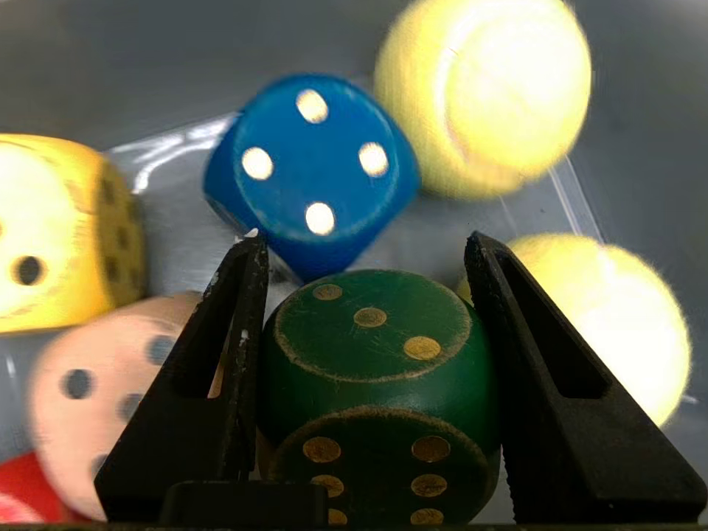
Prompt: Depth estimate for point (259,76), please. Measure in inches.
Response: 6.3 inches

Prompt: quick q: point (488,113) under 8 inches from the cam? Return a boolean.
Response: True

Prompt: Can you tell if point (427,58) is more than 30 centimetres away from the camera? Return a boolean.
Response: False

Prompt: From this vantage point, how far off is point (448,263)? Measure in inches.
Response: 7.6 inches

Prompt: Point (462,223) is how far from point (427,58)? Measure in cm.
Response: 7.3 centimetres

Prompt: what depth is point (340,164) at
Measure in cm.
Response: 13.8 centimetres

